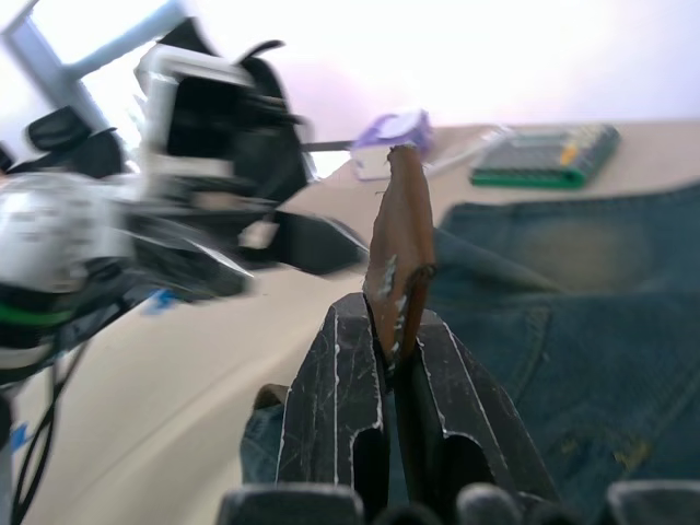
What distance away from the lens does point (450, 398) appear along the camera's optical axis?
6.2 cm

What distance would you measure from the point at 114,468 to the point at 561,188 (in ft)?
1.710

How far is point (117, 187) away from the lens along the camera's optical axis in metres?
0.217

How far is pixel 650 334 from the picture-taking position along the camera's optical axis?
274 mm

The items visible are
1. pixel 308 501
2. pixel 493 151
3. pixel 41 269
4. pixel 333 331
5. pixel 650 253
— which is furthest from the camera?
pixel 493 151

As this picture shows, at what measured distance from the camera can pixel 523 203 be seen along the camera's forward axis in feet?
1.534

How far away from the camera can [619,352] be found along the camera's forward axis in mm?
273

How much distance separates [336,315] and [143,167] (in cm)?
15.9

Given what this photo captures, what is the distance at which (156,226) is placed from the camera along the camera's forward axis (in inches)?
7.37

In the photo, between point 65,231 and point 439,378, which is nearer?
point 439,378

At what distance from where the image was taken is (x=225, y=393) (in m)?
0.408

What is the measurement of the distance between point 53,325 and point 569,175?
48.5 centimetres

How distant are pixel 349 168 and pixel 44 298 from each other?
1.914ft

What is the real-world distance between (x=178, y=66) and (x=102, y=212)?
89 millimetres

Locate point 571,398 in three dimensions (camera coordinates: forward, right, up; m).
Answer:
(0.266, 0.137, -0.086)

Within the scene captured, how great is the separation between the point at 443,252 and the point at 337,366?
382 millimetres

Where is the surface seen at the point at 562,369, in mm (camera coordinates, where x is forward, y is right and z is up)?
(284, 141, -72)

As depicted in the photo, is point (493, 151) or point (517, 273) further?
point (493, 151)

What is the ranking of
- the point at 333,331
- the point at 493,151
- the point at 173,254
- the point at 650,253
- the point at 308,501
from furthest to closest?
the point at 493,151, the point at 650,253, the point at 173,254, the point at 333,331, the point at 308,501

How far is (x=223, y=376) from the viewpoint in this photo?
0.428m

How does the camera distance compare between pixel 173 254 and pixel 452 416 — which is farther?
pixel 173 254

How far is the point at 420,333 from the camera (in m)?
0.074

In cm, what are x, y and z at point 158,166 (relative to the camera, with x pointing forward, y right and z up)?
(19.7, -8.9, 4.3)
